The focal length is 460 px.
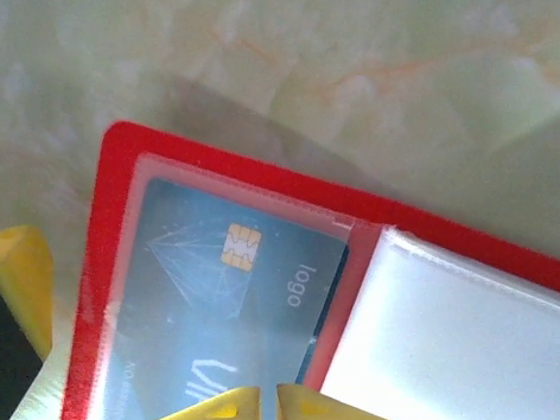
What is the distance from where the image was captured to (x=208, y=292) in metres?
0.119

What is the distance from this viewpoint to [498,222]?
105 mm

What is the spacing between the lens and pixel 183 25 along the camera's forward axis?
13.3cm

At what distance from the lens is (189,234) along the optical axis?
0.116 metres

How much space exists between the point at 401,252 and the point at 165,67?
8.6cm

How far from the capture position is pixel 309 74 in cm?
12.0

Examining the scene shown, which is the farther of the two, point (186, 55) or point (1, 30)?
point (1, 30)

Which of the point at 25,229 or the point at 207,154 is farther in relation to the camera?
the point at 25,229

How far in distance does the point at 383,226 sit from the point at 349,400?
0.046m

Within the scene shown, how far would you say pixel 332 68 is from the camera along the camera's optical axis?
117mm

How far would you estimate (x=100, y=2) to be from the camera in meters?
0.145

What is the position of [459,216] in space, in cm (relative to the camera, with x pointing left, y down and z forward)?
(-4.1, 0.2, 10.8)

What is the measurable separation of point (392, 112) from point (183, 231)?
59 mm

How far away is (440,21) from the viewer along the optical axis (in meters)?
0.106

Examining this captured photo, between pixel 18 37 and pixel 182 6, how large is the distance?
7.2cm

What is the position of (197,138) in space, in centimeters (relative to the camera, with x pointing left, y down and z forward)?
(2.4, -2.1, 13.5)

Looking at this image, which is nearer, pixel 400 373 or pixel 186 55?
pixel 400 373
